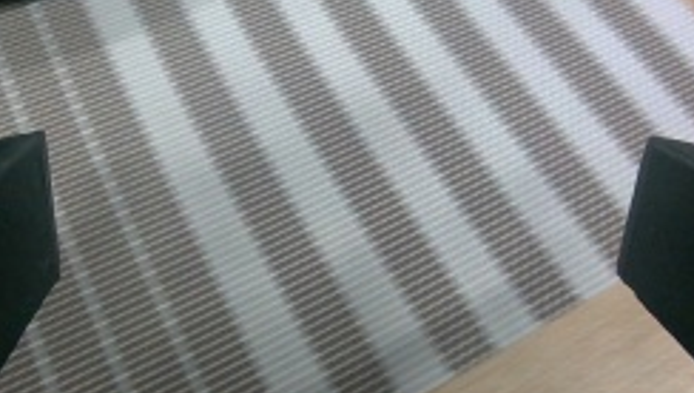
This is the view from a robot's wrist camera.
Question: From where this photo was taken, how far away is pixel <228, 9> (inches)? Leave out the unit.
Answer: 6

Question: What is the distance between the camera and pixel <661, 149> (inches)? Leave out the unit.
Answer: 3

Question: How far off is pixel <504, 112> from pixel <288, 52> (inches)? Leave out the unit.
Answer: 2

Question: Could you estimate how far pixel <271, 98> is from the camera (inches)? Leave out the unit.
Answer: 6

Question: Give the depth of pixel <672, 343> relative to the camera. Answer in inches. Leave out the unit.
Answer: 6

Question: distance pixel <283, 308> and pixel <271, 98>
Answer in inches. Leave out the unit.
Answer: 2

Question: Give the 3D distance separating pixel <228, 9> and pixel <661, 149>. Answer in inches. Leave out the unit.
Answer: 4

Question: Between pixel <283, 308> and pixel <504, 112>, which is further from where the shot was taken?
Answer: pixel <504, 112>

